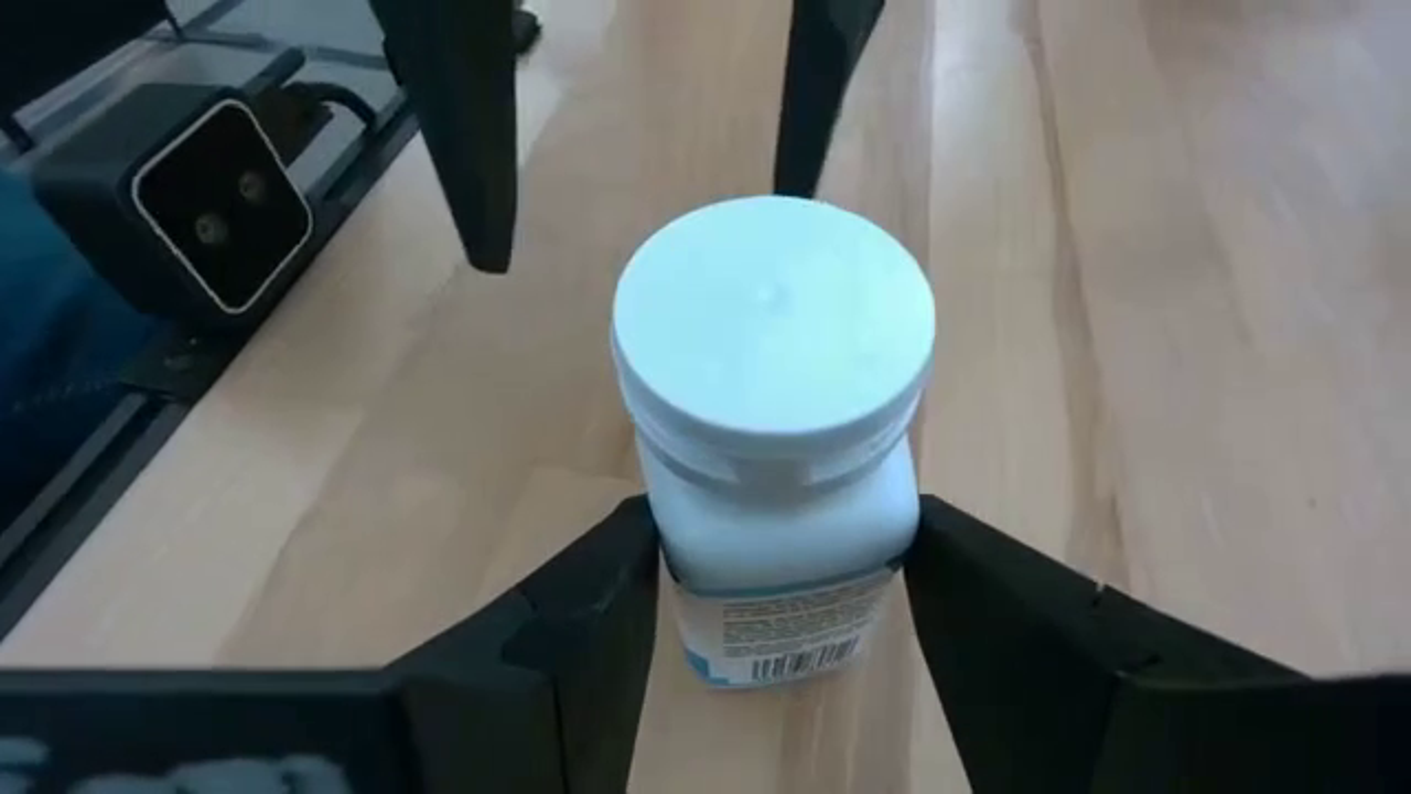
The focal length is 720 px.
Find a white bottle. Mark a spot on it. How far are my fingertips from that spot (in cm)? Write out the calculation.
Where the fingertips would meet: pixel (778, 525), depth ~ 10.9 cm
White bottle: pixel (772, 305), depth ~ 8.6 cm
Ahead = object depth - fingertip depth = 8.6 - 10.9 = -2.3 cm
Right of the fingertips ~ -0.3 cm
Down from the fingertips ~ -3.0 cm
Straight-line distance = sqrt(ahead**2 + right**2 + down**2) = sqrt((-2.3)**2 + (-0.3)**2 + (-3.0)**2) = 3.8 cm
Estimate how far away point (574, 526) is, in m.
0.165
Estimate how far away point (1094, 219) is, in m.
0.238
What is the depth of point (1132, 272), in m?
0.223
